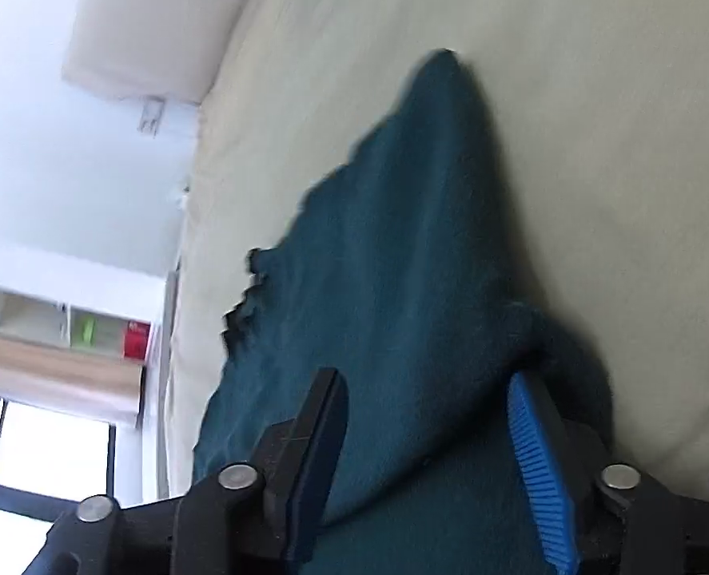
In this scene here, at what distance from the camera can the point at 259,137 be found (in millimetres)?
559

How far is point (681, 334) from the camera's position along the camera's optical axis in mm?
95

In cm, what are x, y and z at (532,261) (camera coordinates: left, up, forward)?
(-5.3, 0.8, 14.4)

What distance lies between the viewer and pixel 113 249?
1950 mm

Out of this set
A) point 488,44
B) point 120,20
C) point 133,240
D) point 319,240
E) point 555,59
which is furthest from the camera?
point 133,240

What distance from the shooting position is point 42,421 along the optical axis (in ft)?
7.504

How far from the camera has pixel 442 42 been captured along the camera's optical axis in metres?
0.220

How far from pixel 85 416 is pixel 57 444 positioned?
26.4 centimetres

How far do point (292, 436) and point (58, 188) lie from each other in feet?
7.446

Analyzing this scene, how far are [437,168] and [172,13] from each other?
5.201ft

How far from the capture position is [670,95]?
10.4 cm

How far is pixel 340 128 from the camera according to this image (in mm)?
320

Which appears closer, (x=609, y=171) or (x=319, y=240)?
(x=609, y=171)

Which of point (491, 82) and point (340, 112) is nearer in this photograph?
point (491, 82)

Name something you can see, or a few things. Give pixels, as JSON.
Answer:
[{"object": "sweater", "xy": [408, 239]}]

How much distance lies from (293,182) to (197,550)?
0.347 metres

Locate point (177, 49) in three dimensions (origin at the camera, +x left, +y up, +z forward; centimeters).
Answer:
(62.1, 77.6, 147.4)

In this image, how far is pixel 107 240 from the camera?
6.394ft
